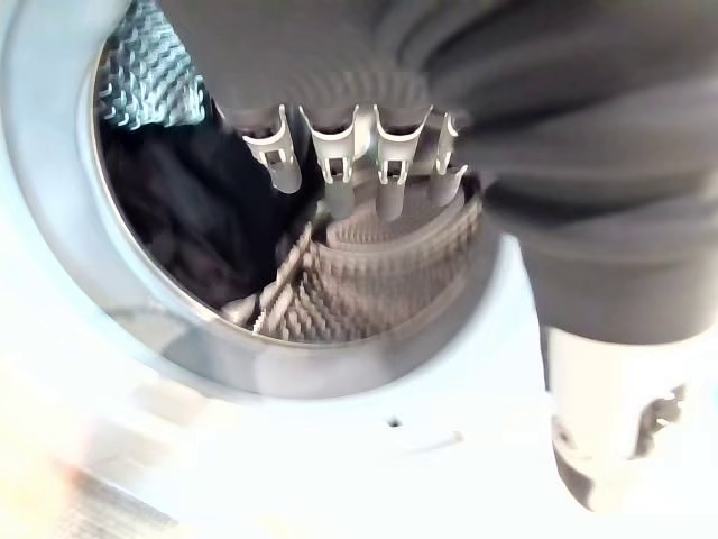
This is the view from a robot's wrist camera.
1. dist pixel <406, 92> to pixel <211, 455>? Give it in centimetres. Round it.
34 centimeters.
2. dist pixel <638, 190> to pixel <554, 407>? Give it in centimetres. Round it.
7 centimeters.
3. dist pixel <318, 444> to pixel <554, 288>? Give it in centimetres. Round it.
28 centimeters.
4. Which is at less depth: pixel <211, 455> or pixel <406, 92>?
Pixel <406, 92>.
